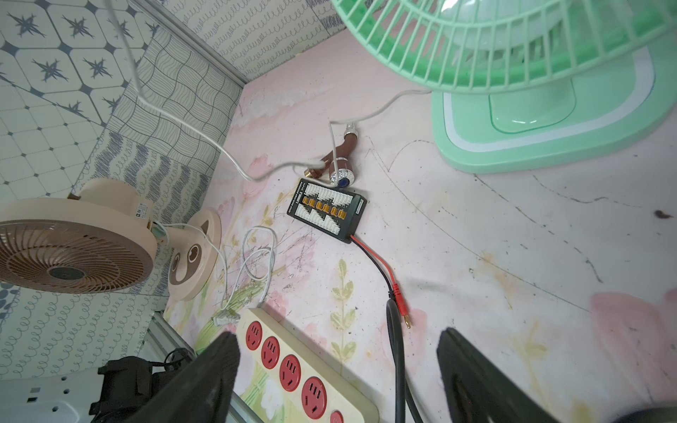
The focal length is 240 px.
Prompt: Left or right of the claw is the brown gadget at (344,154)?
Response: right

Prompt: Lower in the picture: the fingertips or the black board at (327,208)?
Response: the fingertips

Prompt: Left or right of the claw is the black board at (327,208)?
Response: left

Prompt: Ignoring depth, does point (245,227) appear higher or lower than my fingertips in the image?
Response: higher

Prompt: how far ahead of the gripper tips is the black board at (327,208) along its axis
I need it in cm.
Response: 27

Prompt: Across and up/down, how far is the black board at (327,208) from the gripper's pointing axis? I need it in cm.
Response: left 2, down 8

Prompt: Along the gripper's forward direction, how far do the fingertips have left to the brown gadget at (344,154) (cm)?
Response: 32

